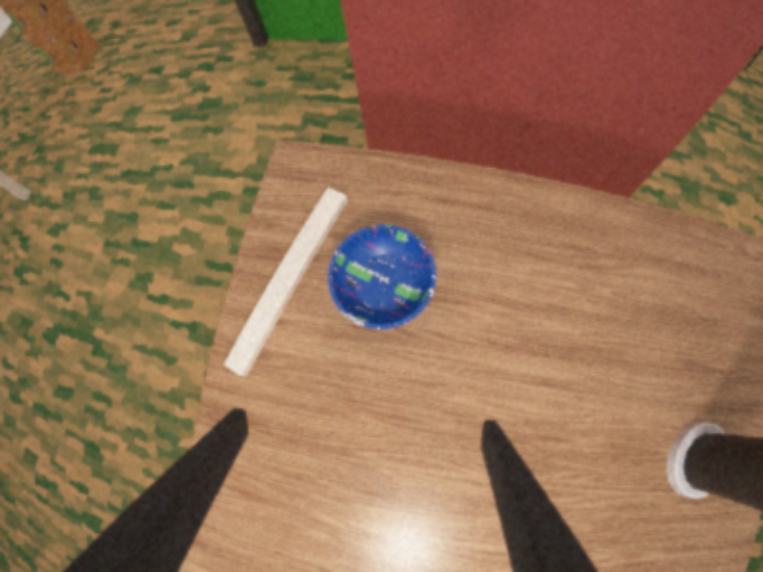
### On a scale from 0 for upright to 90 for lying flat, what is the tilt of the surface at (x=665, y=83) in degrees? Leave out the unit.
0

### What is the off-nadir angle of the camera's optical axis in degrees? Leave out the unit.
16

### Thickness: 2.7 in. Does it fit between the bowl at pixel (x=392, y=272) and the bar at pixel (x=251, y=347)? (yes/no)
no

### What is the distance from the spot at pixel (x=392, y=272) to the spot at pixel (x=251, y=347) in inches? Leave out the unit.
6.8

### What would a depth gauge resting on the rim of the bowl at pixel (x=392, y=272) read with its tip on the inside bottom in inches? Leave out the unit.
1.1

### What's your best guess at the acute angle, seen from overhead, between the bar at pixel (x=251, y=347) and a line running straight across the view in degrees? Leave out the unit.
62

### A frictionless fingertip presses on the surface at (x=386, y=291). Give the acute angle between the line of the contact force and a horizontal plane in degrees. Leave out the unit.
90

